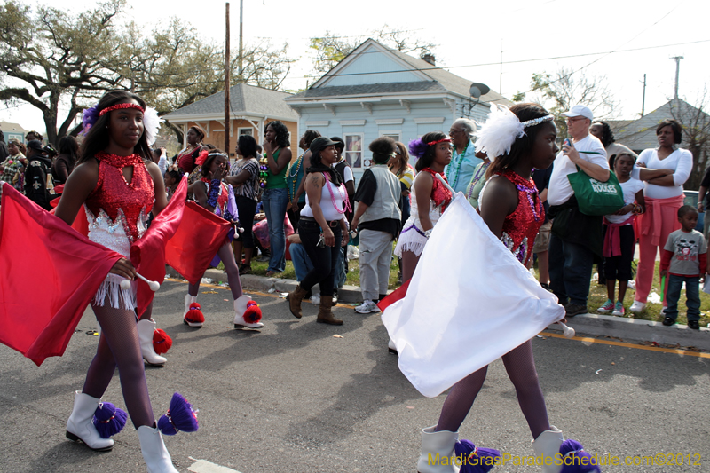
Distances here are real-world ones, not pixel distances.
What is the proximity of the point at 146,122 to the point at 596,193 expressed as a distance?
15.0ft

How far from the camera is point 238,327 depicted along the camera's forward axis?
589 cm

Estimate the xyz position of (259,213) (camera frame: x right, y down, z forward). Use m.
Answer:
(-1.86, -0.45, 10.40)

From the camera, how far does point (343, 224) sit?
6.25m

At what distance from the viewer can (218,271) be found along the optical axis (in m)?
8.89

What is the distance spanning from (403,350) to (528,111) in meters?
1.43

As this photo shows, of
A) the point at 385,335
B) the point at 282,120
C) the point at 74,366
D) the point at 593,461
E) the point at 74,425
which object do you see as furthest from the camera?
the point at 282,120

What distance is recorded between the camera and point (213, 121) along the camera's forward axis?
28.5m

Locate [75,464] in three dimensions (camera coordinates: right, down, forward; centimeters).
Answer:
(-161, 131, 307)

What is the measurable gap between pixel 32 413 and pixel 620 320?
5.55 metres

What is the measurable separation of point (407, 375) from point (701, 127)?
26430 mm

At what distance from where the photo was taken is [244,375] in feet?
14.8

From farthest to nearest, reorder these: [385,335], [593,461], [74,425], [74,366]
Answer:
1. [385,335]
2. [74,366]
3. [74,425]
4. [593,461]

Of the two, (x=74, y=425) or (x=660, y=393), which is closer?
(x=74, y=425)

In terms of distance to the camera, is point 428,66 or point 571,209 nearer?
point 571,209

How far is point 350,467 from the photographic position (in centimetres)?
306

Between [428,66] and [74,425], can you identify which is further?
[428,66]

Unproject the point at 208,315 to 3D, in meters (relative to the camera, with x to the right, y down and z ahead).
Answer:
(-1.80, 0.97, 6.53)

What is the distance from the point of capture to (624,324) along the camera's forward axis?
18.9 feet

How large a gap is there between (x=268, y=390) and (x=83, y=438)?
1.36 meters

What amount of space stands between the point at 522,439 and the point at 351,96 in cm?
1955

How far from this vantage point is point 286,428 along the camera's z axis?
11.7 ft

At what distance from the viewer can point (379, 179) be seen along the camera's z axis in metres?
6.45
